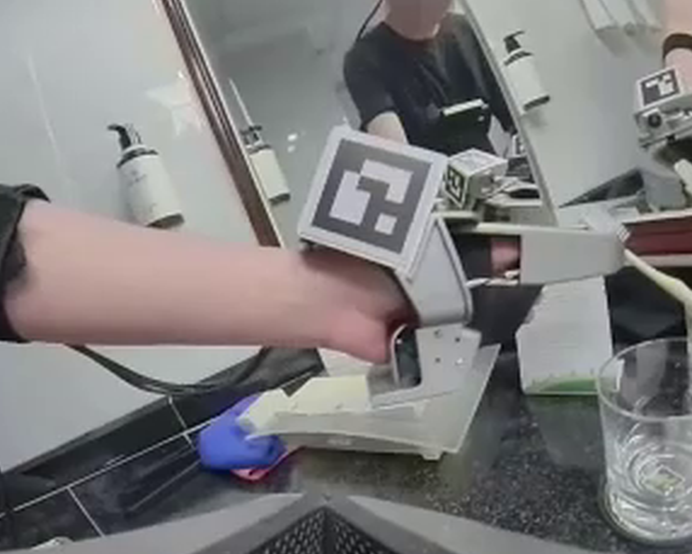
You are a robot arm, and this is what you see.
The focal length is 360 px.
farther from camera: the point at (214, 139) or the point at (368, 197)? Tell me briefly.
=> The point at (214, 139).
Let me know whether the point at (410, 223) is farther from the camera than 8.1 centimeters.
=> yes
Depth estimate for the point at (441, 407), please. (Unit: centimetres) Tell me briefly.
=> Its depth is about 31.7 centimeters.
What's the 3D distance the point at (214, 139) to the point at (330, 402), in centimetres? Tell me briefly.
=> Looks like 42.8 centimeters.
